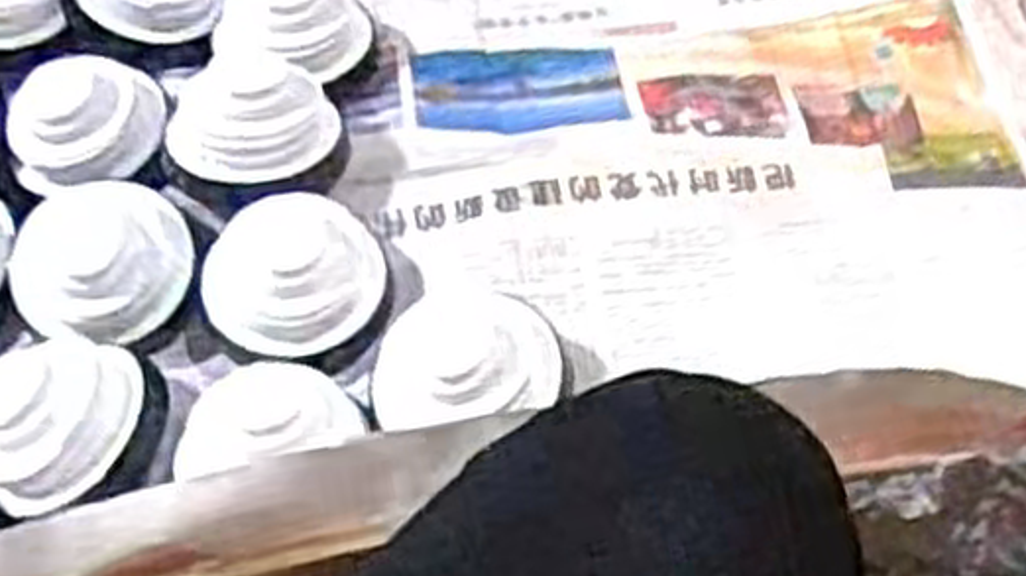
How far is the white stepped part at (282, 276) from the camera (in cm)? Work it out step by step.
Edge pixels: (200, 276), (389, 276)
Physical span ≈ 8.8 cm
Span in pixels = 389 - 200 = 189 px
Focal length ≈ 1510 px
Distance = focal length × physical span / span in pixels = 1510 × 8.8 / 189 = 70.3 cm
